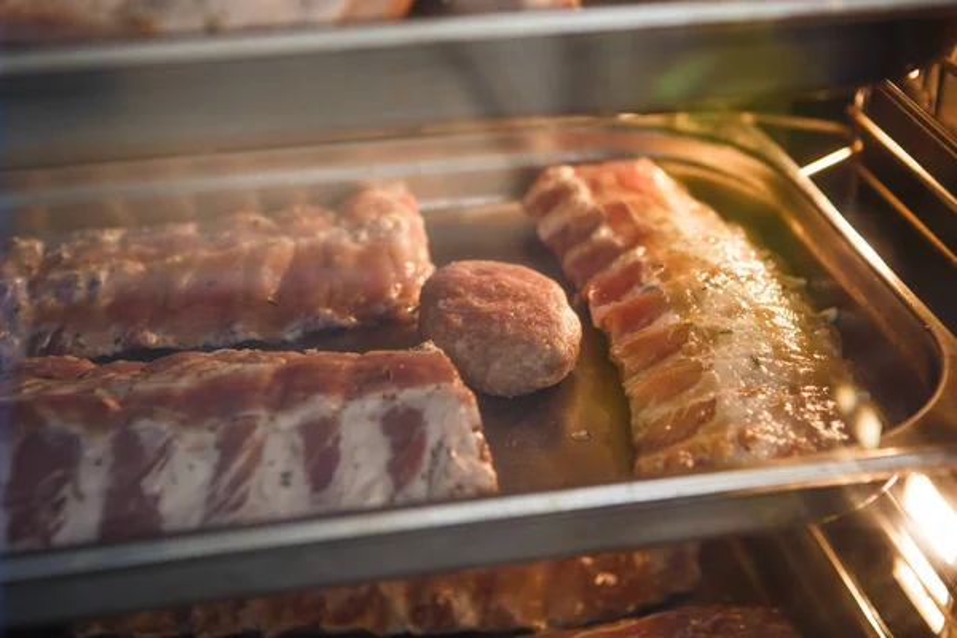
Q: Depth of the meat on lower tray at (691, 319) from the viewer? Report lengths in inches.
A: 32.4 inches
Q: When you look at this picture and think about how far things are from the camera, which would you say is nearer, point (921, 11) or point (335, 228)?
A: point (921, 11)
Q: From where the camera stands, is the round meat patty at (501, 326) or point (367, 169) closer?
A: the round meat patty at (501, 326)
